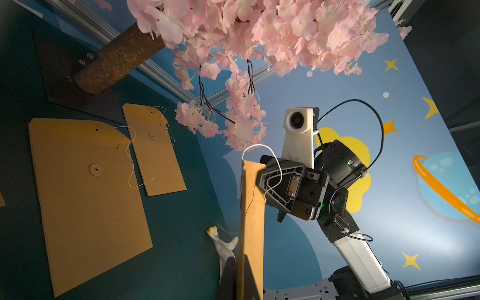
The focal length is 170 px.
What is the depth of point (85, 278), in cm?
24.7
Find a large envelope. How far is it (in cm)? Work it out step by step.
Location: (95, 228)
Opposite edges: (79, 120), (103, 272)
Apparent size = sqrt((103 - 79)^2 + (272 - 120)^2) = 154 px
Real size: about 24.2 cm
Distance from the camera = focal length * real size / apparent size = 170 * 24.2 / 154 = 26.7 cm
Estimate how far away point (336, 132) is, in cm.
71.0
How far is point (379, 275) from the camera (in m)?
0.35
